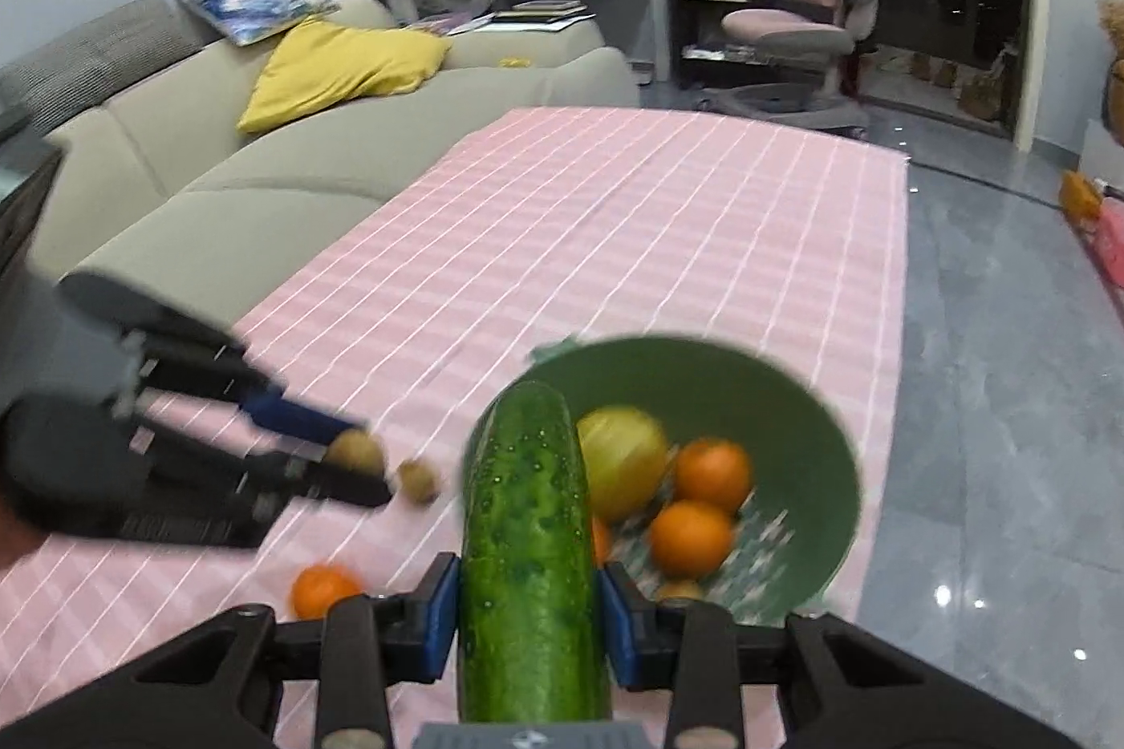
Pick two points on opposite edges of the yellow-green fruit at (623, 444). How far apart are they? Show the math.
True size ~ 6.1 cm
Opposite edges: (617, 405), (636, 513)
Size in the image = sqrt((636 - 617)**2 + (513 - 405)**2) = 110 px
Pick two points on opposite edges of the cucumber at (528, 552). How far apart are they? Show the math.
True size ~ 2.9 cm
Opposite edges: (463, 555), (592, 550)
Size in the image = sqrt((592 - 463)**2 + (555 - 550)**2) = 129 px
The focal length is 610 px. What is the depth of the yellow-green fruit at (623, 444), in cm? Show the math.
Depth = focal length * true size / size in the image = 610 * 6.1 / 110 = 33.8 cm
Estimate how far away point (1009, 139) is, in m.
1.89
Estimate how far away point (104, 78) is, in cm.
93.0
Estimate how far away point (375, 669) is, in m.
0.07
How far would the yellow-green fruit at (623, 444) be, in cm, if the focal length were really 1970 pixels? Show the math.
Depth = focal length * true size / size in the image = 1970 * 6.1 / 110 = 109.2 cm
